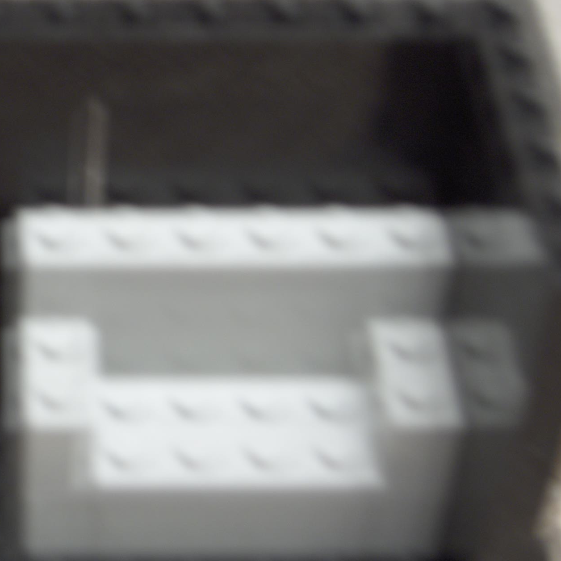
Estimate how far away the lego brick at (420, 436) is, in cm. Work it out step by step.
Edges: (410, 317), (420, 555)
True size ~ 2.8 cm
Size in the image = sqrt((420 - 410)**2 + (555 - 317)**2) = 238 px
Focal length ~ 2020 px
Depth = focal length * true size / size in the image = 2020 * 2.8 / 238 = 23.8 cm
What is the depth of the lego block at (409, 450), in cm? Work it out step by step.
Edges: (412, 317), (421, 554)
True size ~ 2.7 cm
Size in the image = sqrt((421 - 412)**2 + (554 - 317)**2) = 237 px
Depth = focal length * true size / size in the image = 2020 * 2.7 / 237 = 23.0 cm
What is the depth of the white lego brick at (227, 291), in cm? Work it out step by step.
Edges: (1, 288), (448, 288)
True size ~ 5.2 cm
Size in the image = 448 - 1 = 447 px
Depth = focal length * true size / size in the image = 2020 * 5.2 / 447 = 23.5 cm
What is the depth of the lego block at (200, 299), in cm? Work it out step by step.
Edges: (1, 288), (448, 288)
True size ~ 5.2 cm
Size in the image = 448 - 1 = 447 px
Depth = focal length * true size / size in the image = 2020 * 5.2 / 447 = 23.5 cm
